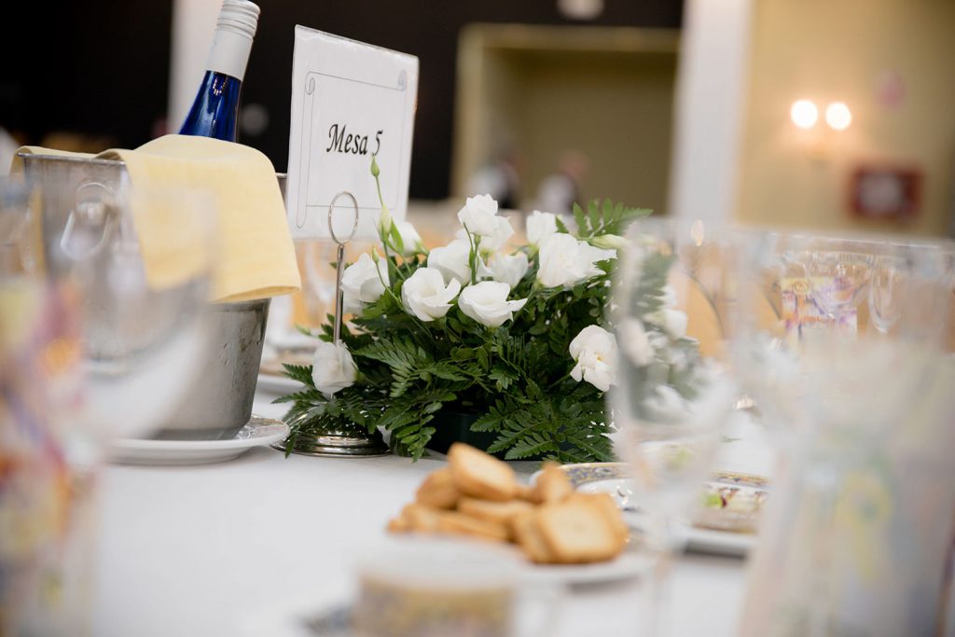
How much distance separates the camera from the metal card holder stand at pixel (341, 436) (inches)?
The range from the camera to the metal card holder stand at pixel (341, 436) is 53 in.
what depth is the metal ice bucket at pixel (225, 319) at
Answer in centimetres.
The depth of the metal ice bucket at pixel (225, 319) is 125 cm.
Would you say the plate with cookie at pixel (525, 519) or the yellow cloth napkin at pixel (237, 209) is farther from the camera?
From the camera's viewpoint, the farther of the plate with cookie at pixel (525, 519) and the yellow cloth napkin at pixel (237, 209) is the yellow cloth napkin.
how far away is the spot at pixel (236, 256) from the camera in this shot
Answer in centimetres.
The camera is separated from the spot at pixel (236, 256) by 122 cm.
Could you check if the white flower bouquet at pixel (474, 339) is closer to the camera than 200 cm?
Yes.
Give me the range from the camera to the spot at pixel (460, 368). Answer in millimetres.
The distance between the lens and the spot at pixel (460, 368) is 1309 mm.
